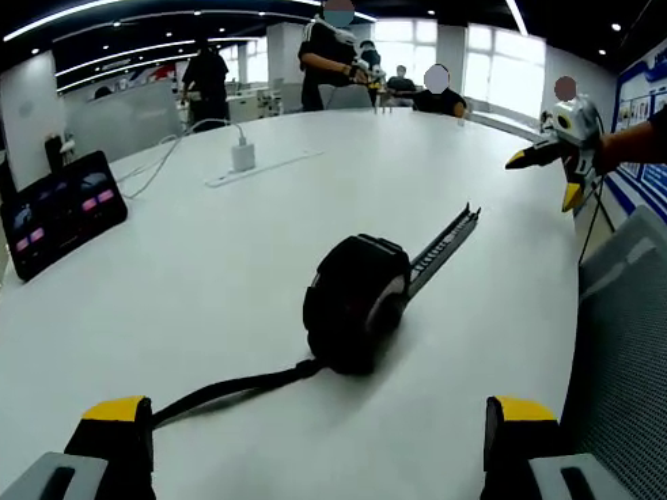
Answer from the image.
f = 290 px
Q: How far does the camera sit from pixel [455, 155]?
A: Around 77.1 centimetres.
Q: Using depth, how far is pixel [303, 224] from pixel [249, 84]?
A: Around 614.3 centimetres.
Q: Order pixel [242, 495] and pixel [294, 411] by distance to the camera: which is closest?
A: Pixel [242, 495].
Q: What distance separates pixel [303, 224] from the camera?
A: Around 38.3 centimetres.
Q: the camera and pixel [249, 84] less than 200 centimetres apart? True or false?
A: False.
